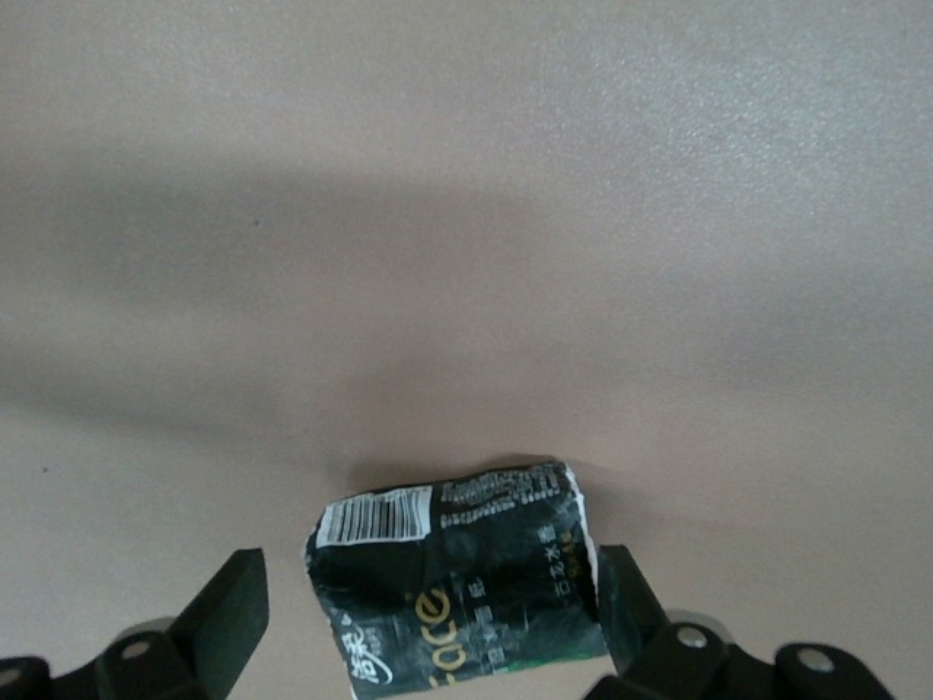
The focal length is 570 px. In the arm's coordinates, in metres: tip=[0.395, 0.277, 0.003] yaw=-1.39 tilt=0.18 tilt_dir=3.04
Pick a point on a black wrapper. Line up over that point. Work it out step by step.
Black wrapper: at (455, 573)
Where the gripper would land: (432, 557)
Offset right in the image ≈ 0.009 m
Offset up in the image ≈ 0.014 m (measured parallel to the ground, though from here the point appears below the landing spot)
Image right, in the arm's axes = (cos(yaw), sin(yaw)) = (cos(-1.39), sin(-1.39)) = (0.180, -0.984)
Image up, in the arm's axes = (-sin(yaw), cos(yaw)) = (0.984, 0.180)
Move = offset right × image right + offset up × image up = 0.009 × (0.180, -0.984) + 0.014 × (0.984, 0.180) = (0.015, -0.006) m
New position = tip + move = (0.395, 0.277) + (0.015, -0.006) = (0.410, 0.271) m
Distance to move = √(0.015² + (-0.006)²) = 0.016 m
Lined up already (within 0.02 m)? 0.016 < 0.02, so yes
